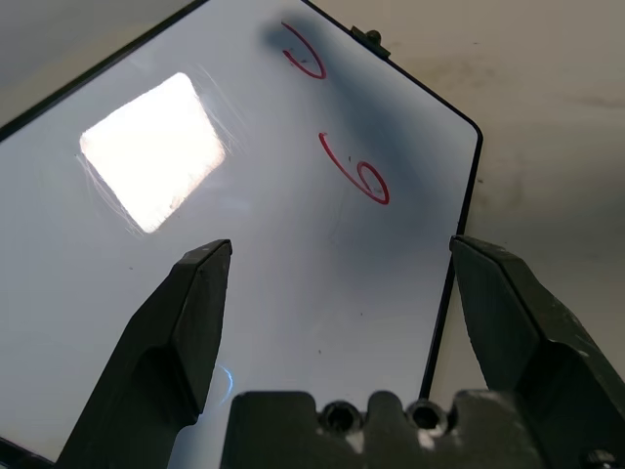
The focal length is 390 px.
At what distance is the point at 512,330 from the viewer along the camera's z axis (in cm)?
8.6

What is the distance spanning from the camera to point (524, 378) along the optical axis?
0.080 metres

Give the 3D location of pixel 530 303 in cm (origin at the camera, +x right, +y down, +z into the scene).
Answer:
(4.7, 1.4, 8.2)

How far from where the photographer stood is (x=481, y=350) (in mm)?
101

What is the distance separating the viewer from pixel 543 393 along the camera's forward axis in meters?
0.078

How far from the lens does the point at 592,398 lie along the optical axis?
0.220ft

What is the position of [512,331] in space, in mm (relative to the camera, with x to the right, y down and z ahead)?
(45, 21, 86)

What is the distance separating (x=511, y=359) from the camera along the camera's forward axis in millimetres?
85

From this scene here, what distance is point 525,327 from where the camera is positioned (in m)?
0.079

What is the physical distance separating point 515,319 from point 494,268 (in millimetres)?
15

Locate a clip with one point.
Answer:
(370,42)

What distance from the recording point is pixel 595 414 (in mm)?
66

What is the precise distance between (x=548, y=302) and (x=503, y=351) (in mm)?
16
